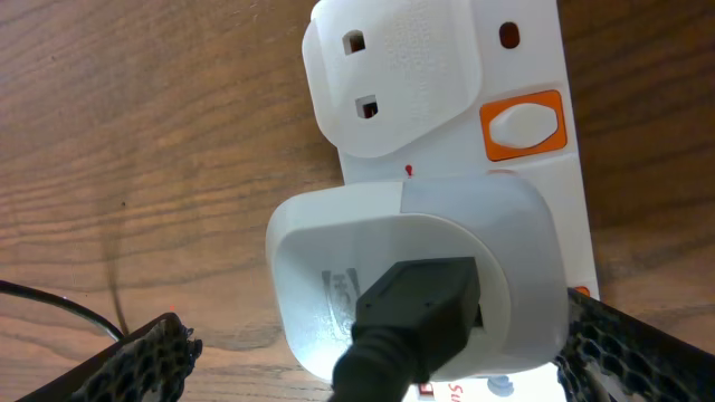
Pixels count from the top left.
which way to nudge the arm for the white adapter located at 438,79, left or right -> right
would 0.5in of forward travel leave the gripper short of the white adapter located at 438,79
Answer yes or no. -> yes
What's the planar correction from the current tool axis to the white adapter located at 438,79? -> 0.9in right / 2.4in up
